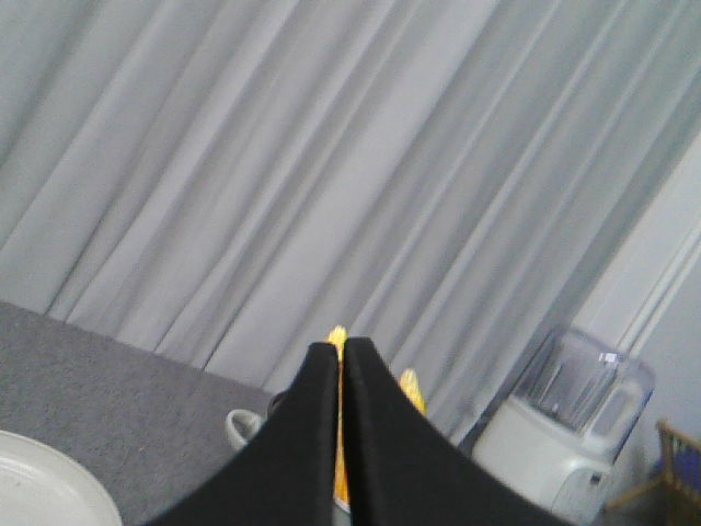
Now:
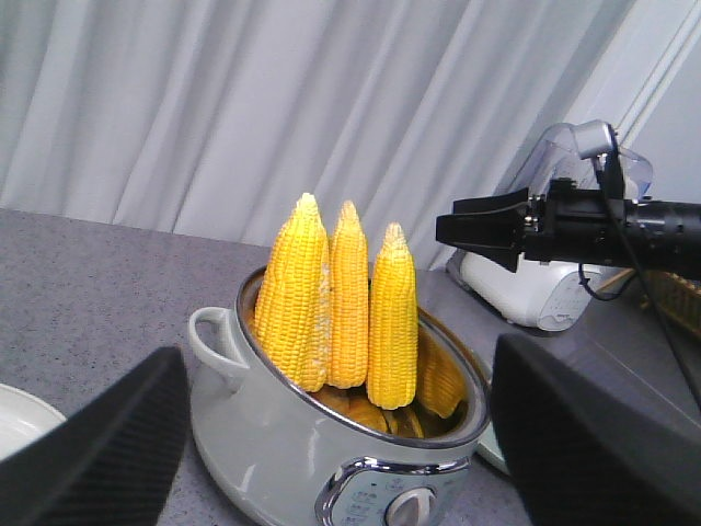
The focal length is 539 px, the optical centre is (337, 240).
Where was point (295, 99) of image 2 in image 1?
[330, 265]
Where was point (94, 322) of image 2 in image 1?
[128, 428]
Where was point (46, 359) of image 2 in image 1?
[85, 449]
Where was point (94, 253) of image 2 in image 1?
[136, 373]
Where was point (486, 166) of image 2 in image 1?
[497, 350]
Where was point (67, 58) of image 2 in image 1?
[157, 210]
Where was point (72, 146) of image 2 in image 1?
[140, 280]
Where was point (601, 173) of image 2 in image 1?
moved
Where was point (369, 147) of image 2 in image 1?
[390, 316]
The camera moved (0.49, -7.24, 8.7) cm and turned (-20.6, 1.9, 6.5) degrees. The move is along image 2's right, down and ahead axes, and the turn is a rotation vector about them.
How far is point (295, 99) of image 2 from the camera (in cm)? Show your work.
In image 1: (330, 265)
Lens distortion: small
Without the rotation = (330, 265) rotated by (20.6, -1.9, -6.5) degrees = (303, 68)
Parallax in y = 68 − 99 = -31 px
Pixels from centre = 68 − 240 = -172 px
Depth = (focal length × move down − pixels from centre × move ahead) / parallax = (539 × (-7.24) − (-172) × 8.7) / (-31) = (-3902.36 − (-1496.4)) / (-31) = -2405.96 / (-31) = 77.6 cm
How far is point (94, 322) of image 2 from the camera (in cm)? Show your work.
In image 1: (128, 428)
Lens distortion: small
Without the rotation = (128, 428) rotated by (20.6, -1.9, -6.5) degrees = (132, 250)
Parallax in y = 250 − 322 = -72 px
Pixels from centre = 250 − 240 = 10 px
Depth = (focal length × move down − pixels from centre × move ahead) / parallax = (539 × (-7.24) − 10 × 8.7) / (-72) = (-3902.36 − 87) / (-72) = -3989.36 / (-72) = 55.4 cm
